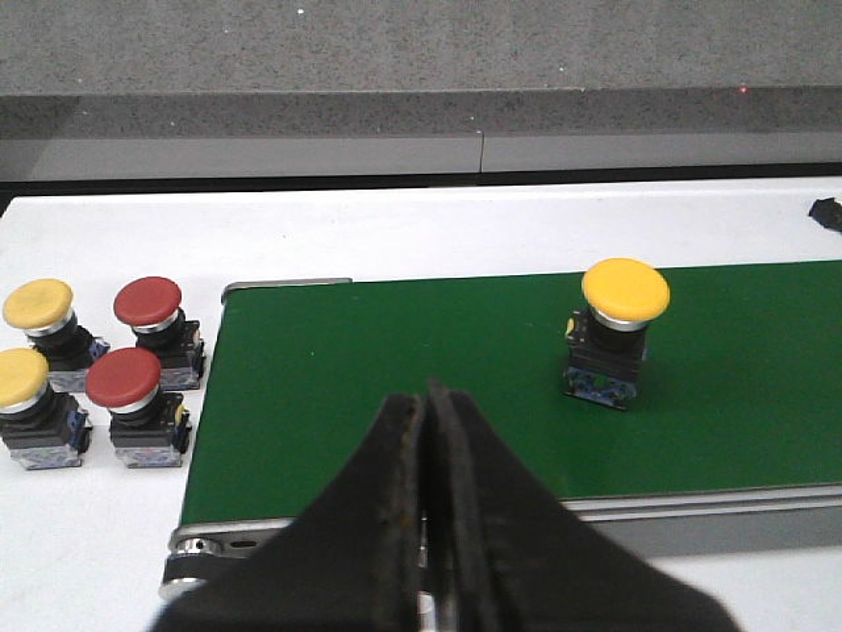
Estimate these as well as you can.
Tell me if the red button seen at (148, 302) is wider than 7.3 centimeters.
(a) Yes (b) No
b
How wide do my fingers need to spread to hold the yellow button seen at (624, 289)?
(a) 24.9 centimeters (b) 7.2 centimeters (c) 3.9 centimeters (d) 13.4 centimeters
c
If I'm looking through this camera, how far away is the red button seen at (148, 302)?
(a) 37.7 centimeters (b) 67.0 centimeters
a
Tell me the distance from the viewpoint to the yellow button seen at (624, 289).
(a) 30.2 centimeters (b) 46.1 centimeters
a
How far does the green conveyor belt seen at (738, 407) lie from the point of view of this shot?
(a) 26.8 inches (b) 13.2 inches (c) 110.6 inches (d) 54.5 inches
b
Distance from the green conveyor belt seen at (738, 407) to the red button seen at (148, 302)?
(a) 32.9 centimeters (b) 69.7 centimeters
a
